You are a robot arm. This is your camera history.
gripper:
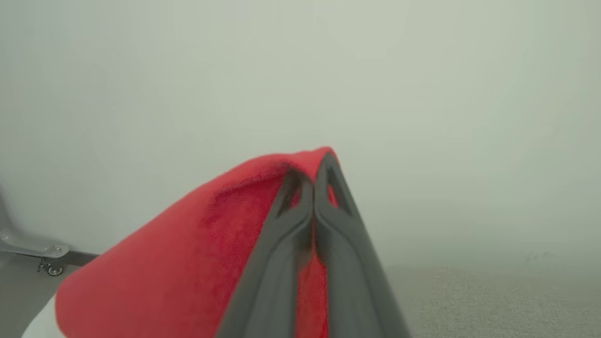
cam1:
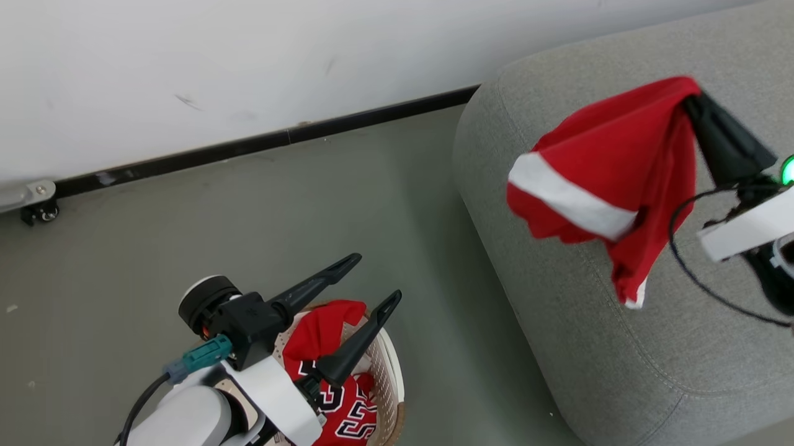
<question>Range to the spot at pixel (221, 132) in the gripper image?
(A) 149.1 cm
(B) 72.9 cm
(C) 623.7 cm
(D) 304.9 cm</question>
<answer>(B) 72.9 cm</answer>
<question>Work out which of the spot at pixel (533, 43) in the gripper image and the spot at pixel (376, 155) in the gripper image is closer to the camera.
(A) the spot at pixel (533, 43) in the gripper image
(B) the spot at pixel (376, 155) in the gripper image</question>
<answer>(A) the spot at pixel (533, 43) in the gripper image</answer>
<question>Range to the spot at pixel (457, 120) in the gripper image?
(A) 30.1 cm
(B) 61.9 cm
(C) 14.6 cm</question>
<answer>(B) 61.9 cm</answer>
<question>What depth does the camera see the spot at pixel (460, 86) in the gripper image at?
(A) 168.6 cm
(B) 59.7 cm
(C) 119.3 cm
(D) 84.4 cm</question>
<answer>(B) 59.7 cm</answer>
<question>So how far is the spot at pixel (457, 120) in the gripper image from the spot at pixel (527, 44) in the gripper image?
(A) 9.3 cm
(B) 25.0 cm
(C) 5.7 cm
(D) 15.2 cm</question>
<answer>(D) 15.2 cm</answer>
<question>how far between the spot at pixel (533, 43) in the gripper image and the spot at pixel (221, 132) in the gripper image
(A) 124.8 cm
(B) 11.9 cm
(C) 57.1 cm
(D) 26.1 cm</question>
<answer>(C) 57.1 cm</answer>
